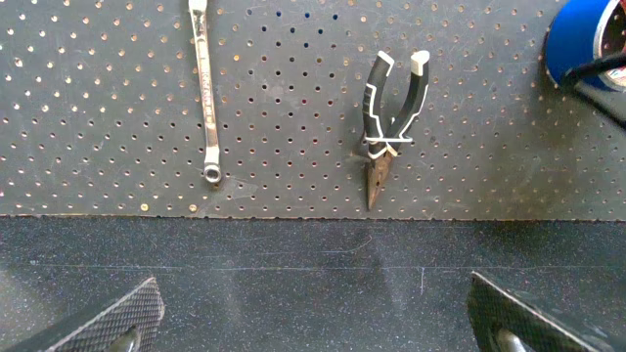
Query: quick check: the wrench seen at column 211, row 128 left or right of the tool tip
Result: Left.
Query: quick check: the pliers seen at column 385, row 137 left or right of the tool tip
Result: Right.
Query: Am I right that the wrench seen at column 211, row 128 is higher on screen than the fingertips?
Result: Yes.
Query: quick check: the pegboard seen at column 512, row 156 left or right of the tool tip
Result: Right.
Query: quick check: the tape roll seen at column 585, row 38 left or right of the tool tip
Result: Right.
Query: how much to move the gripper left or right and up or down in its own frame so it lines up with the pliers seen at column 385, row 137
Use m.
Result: Right: 0.060 m, down: 0.025 m.
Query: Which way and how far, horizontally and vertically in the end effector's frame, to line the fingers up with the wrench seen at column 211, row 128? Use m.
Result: Left: 0.108 m, down: 0.022 m.
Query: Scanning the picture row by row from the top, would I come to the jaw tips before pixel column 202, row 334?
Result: Yes.
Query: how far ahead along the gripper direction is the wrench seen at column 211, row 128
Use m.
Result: Approximately 0.222 m.
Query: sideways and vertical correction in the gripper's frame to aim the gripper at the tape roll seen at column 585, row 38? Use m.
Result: Right: 0.227 m, up: 0.059 m.
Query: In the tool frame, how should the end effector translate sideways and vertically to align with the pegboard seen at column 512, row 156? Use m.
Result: Right: 0.209 m, down: 0.061 m.
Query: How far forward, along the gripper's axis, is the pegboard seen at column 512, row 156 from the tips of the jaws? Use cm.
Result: Approximately 26.4 cm.
